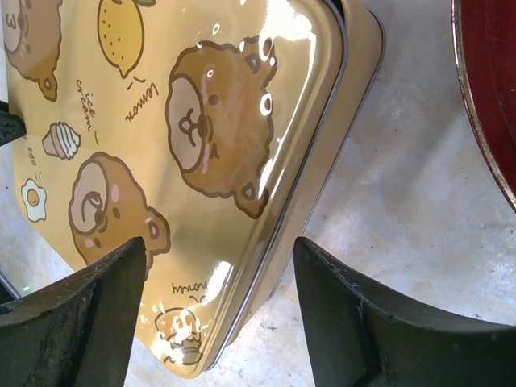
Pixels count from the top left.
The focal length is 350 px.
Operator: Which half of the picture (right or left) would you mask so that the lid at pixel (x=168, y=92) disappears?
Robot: left
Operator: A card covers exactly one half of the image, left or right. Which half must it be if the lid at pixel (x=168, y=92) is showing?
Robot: right
